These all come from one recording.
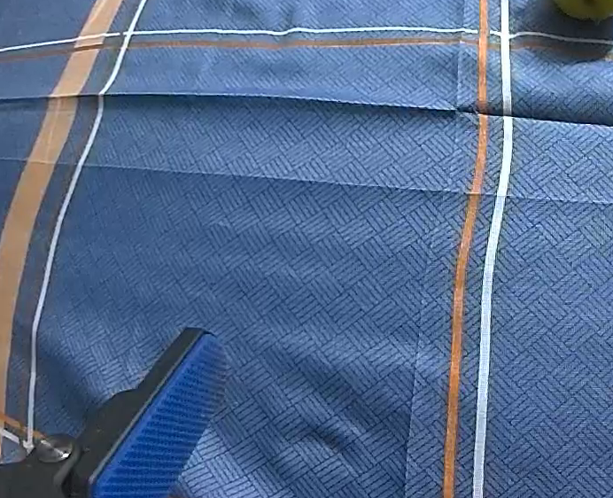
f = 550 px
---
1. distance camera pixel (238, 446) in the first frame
19.3 cm.
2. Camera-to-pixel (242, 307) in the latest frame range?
20.8 cm.
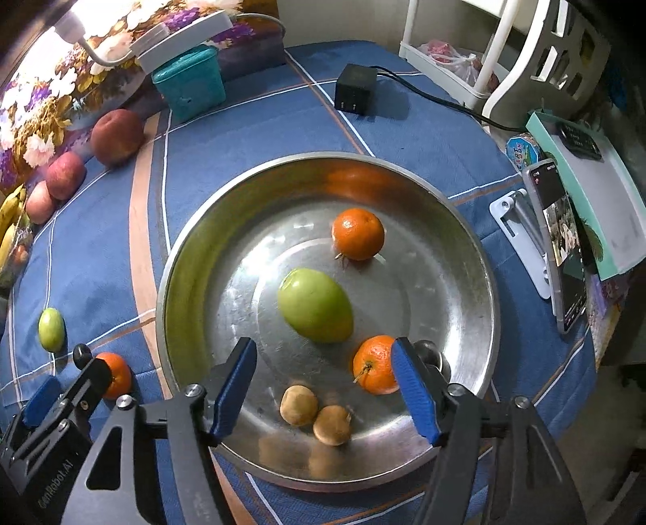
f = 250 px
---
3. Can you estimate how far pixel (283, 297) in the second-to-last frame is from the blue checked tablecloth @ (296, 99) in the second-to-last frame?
8.5 cm.
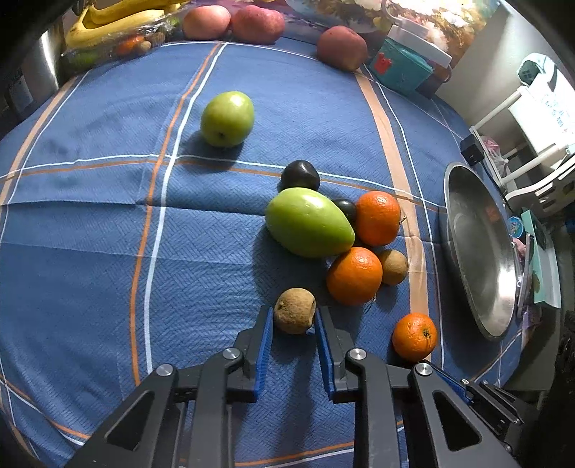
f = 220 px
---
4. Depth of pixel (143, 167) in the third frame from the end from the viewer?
24.5 cm.
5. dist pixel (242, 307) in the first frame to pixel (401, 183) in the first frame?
7.7 cm.
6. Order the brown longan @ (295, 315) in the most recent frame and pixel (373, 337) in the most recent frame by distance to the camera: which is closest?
The brown longan @ (295, 315) in the most recent frame.
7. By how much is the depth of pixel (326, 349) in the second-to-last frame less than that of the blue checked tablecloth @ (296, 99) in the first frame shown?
6.2 cm.
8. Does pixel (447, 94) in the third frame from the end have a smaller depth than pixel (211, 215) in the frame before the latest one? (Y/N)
N.
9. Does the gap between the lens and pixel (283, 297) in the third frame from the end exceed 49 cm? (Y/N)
N.
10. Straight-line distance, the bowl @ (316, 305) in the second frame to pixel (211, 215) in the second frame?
10.1 cm.
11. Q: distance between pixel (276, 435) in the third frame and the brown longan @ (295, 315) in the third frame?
8.4 cm.
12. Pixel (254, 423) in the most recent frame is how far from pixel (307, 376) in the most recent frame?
4.6 cm.
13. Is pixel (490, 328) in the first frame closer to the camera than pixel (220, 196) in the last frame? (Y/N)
N.
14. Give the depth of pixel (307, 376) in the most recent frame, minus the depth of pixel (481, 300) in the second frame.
-2.5 cm.
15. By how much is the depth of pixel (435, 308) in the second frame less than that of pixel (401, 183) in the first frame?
3.0 cm.
